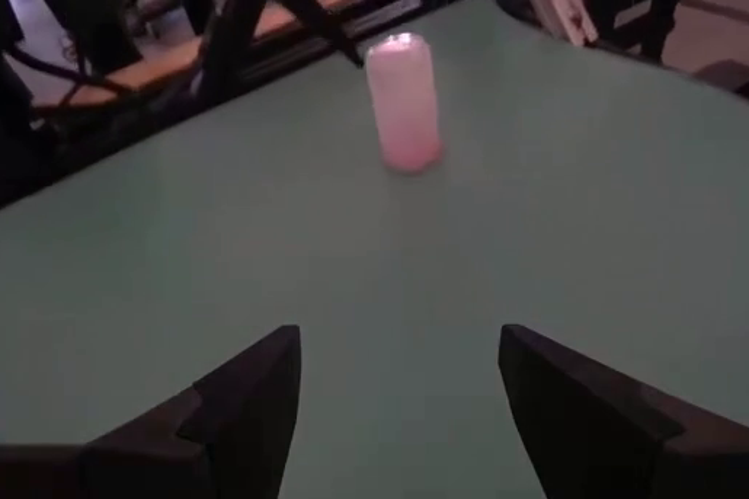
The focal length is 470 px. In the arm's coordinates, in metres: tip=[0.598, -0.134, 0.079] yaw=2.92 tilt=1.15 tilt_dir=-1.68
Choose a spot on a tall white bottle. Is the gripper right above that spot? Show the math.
Tall white bottle: pixel (402, 82)
Where the gripper would land: (441, 475)
Error right in the picture ≈ 0.009 m (measured in the arm's xy plane; from this camera angle, the point appears left of the landing spot)
Error up in the picture ≈ 0.178 m
Picture right, in the arm's axes = (cos(yaw), sin(yaw)) = (cos(2.92), sin(2.92)) = (-0.976, 0.220)
Picture up, in the arm's axes = (-sin(yaw), cos(yaw)) = (-0.220, -0.976)
Move = error right × picture right + error up × picture up = 0.009 × (-0.976, 0.220) + 0.178 × (-0.220, -0.976) = (-0.048, -0.172) m
New position = tip + move = (0.598, -0.134) + (-0.048, -0.172) = (0.550, -0.306) m
Length of the move = √((-0.048)² + (-0.172)²) = 0.179 m
Lined up (within 0.02 m)? 0.179 ≥ 0.02, so no
